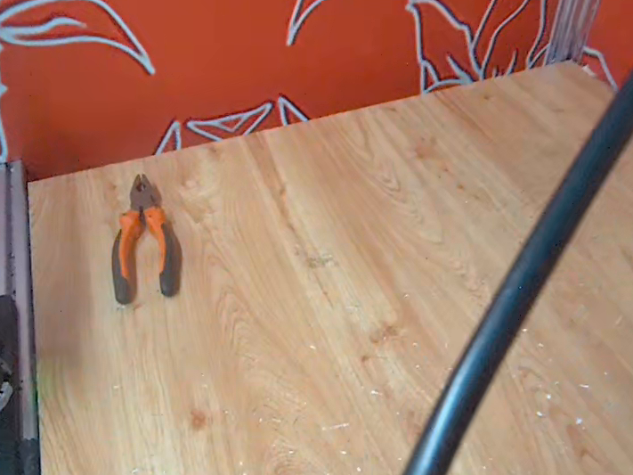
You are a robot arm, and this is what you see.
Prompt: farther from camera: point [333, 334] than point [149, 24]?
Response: no

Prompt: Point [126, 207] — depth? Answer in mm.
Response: around 602 mm

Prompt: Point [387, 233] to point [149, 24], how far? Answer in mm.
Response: around 295 mm

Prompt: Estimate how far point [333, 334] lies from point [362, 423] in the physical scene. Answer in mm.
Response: around 84 mm

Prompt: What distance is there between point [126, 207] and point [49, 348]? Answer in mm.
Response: around 164 mm

